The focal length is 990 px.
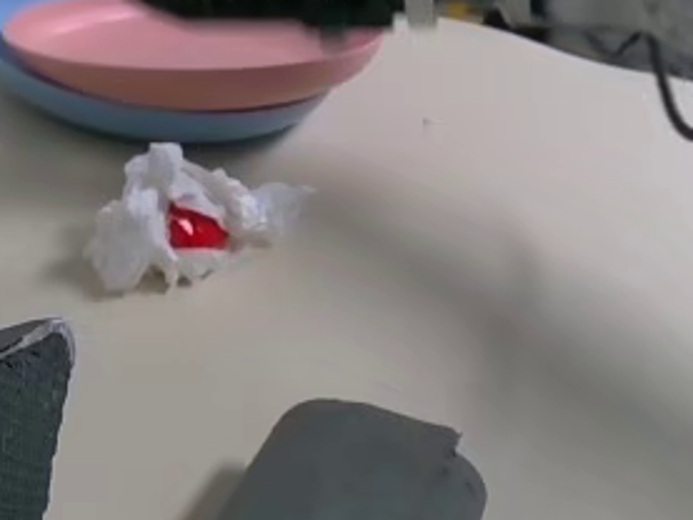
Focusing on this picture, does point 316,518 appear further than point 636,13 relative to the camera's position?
No

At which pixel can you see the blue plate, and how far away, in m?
[103, 113], 0.452 m

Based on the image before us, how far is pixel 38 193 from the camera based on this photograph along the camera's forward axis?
409 millimetres

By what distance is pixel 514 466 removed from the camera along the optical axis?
311 millimetres

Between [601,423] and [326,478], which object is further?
[601,423]

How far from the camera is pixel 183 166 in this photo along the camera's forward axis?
37.7cm

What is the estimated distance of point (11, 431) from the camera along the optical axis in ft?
0.281

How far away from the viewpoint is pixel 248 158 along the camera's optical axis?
0.471 meters

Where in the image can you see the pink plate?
(191, 46)

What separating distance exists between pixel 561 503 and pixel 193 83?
253 millimetres

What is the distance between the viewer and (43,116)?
471mm

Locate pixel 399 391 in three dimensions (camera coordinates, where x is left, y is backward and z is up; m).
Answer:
(-0.018, -0.335, -0.044)

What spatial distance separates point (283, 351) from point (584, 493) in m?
0.110

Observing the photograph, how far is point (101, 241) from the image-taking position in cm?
36.3

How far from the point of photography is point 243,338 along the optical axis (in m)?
0.346

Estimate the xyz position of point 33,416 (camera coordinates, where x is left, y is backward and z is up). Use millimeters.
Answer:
(29, -91, -15)

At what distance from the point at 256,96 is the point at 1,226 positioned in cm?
13.9

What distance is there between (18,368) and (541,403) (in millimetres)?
274
